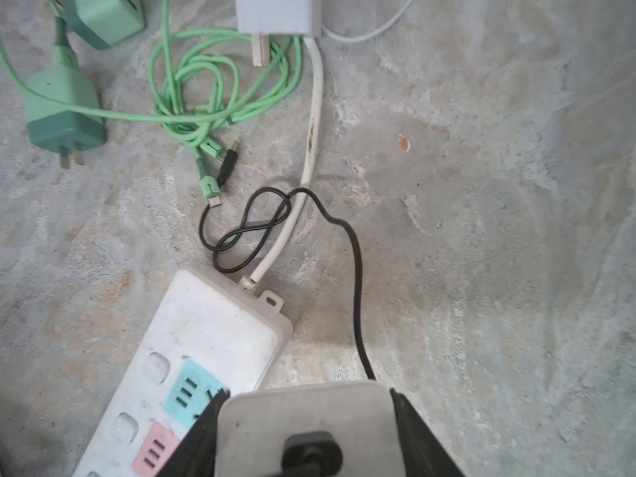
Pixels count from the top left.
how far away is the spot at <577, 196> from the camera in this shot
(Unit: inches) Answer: 6.5
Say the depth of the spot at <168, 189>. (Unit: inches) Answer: 8.0
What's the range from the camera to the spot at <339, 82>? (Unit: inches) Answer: 7.5
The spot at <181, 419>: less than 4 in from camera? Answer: no
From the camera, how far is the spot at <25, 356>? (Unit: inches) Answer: 8.1
